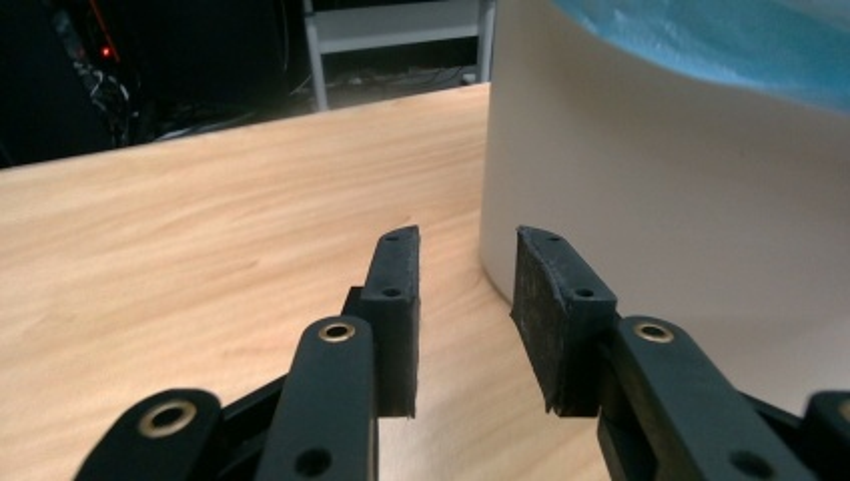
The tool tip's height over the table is 10 centimetres.
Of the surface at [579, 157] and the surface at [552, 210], the surface at [579, 157] is higher.
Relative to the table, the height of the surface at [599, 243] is 7 centimetres.
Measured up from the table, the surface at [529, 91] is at 11 centimetres.
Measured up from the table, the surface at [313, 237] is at 0 centimetres.
